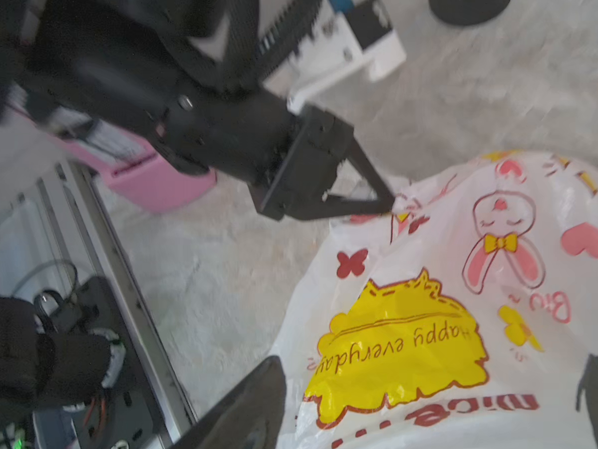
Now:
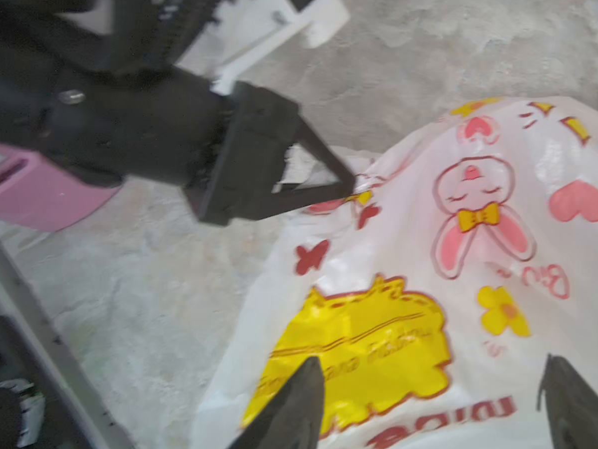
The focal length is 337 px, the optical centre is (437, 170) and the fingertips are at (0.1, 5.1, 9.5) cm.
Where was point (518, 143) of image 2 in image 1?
[541, 186]
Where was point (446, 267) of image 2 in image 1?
[472, 283]
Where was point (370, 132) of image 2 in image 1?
[425, 168]
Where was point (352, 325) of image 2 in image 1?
[401, 311]
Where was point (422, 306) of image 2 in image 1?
[456, 310]
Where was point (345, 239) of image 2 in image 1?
[385, 247]
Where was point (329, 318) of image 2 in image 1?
[381, 304]
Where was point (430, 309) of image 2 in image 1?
[464, 313]
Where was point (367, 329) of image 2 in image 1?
[415, 315]
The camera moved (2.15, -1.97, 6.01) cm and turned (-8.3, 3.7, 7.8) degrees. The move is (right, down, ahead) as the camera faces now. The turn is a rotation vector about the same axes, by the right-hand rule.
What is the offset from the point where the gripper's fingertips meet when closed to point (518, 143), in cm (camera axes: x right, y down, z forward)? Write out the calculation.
Match in image 1: (541, 186)
Lens distortion: small, but non-square pixels can throw off triangulation
Depth by eye ≈ 20.3 cm
Right of the camera = (x - centre x) · depth / focal length = (518 - 437) · 20.3 / 337 = 4.9 cm
Down from the camera = (y - centre y) · depth / focal length = (143 - 170) · 20.3 / 337 = -1.6 cm
Offset = (right, down, depth) - fingertips = (4.9, -1.6, 20.3) - (0.1, 5.1, 9.5) = (4.8, -6.7, 10.8) cm
Between the fingers? no
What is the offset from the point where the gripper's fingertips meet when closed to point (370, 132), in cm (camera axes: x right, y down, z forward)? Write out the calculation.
Match in image 1: (425, 168)
Lens distortion: small
With the camera's turn undone = (425, 168) rotated by (8.3, -3.7, -7.8) degrees = (399, 122)
Shift in x = 399 - 370 = 29 px
Pixels from centre = 399 - 437 = -38 px
Depth = (focal length · move right - pixels from centre · move ahead) / shift = (337 · 2.15 - (-38) · 6.01) / 29 = (724.55 - (-228.38)) / 29 = 952.93 / 29 = 32.9 cm
Right of the camera ≈ -6.5 cm
Down from the camera ≈ -3.5 cm
Offset = (right, down, depth) - fingertips = (-6.5, -3.5, 32.9) - (0.1, 5.1, 9.5) = (-6.6, -8.6, 23.4) cm
Between the fingers? no
